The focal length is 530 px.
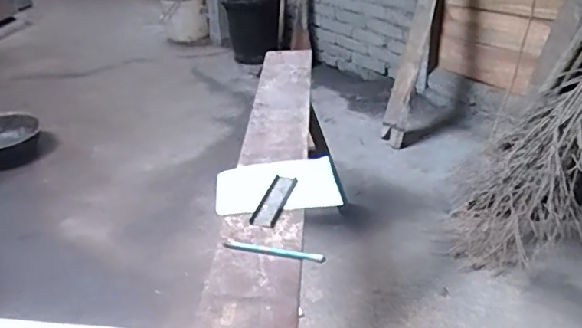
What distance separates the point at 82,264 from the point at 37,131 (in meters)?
0.865

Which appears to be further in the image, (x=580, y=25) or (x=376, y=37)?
(x=376, y=37)

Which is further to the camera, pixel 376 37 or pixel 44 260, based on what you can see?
pixel 376 37

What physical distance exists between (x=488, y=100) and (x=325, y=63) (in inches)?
38.61

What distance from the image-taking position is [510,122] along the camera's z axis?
1.533 m

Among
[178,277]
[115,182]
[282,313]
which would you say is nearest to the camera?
[282,313]

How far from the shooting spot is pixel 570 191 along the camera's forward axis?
1.322m

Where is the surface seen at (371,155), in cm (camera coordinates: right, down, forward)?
(29.2, -3.2, 192.8)

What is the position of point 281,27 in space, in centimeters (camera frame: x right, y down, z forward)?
(-4.9, -69.6, 272.9)

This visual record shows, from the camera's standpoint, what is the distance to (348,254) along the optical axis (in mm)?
1495

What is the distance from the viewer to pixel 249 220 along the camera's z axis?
0.856 metres

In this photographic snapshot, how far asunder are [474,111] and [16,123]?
183.2cm

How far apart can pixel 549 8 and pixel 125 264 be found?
1.527 metres

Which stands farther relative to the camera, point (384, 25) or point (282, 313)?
point (384, 25)

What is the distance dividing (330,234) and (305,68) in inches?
19.69

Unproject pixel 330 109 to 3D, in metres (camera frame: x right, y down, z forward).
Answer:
(0.169, -0.235, 2.286)

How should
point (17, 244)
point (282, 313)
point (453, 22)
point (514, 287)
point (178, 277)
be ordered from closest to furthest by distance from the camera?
point (282, 313)
point (514, 287)
point (178, 277)
point (17, 244)
point (453, 22)

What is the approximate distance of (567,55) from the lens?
141.8cm

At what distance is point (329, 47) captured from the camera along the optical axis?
107.54 inches

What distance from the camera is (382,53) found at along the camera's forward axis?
239.2 cm

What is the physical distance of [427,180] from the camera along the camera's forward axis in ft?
5.819

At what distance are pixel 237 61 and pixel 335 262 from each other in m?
1.684

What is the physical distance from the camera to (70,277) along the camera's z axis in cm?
148.6
